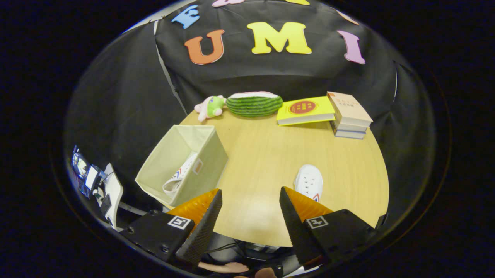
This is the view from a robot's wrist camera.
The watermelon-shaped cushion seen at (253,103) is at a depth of 56.2cm.
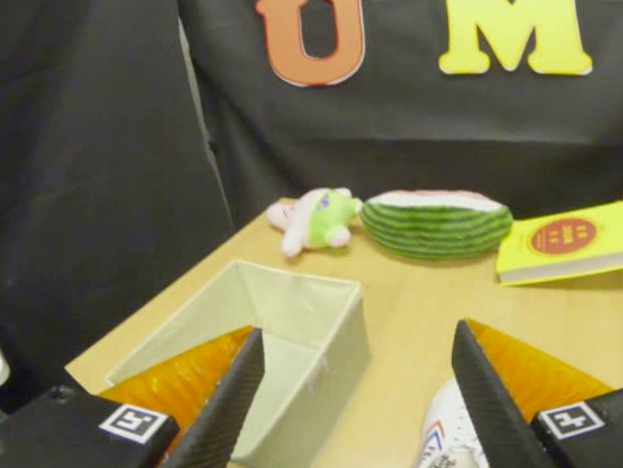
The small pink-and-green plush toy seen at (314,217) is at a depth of 74.1cm.
